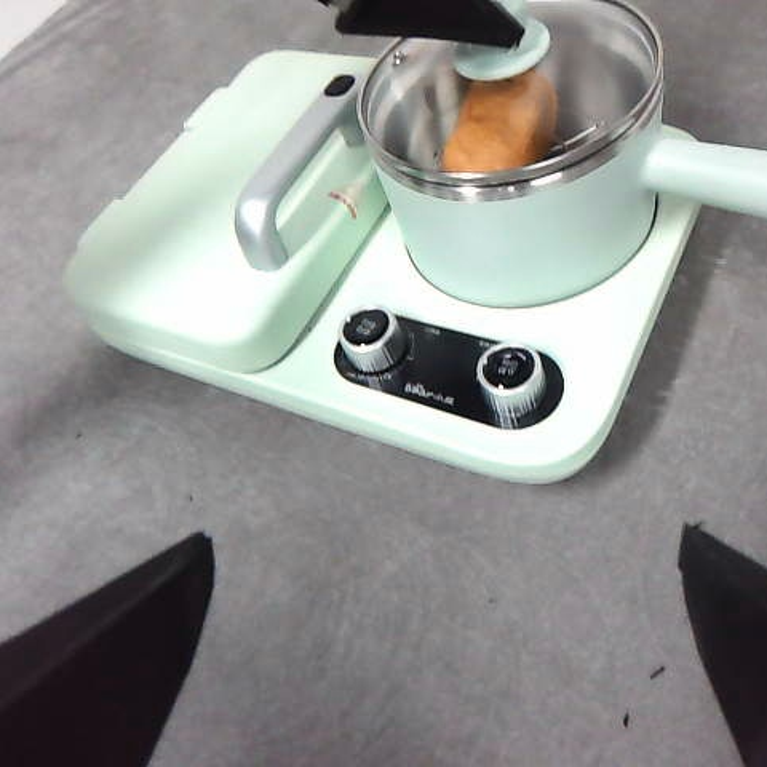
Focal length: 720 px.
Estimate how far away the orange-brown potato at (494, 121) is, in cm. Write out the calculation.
Real size ≈ 5.4 cm
Edge pixels: (457, 121), (555, 121)
Size in pixels = 555 - 457 = 98 px
Depth = focal length · real size / size in pixels = 720 · 5.4 / 98 = 39.7 cm
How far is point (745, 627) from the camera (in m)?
0.10
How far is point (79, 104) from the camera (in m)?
0.74
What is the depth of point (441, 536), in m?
0.39
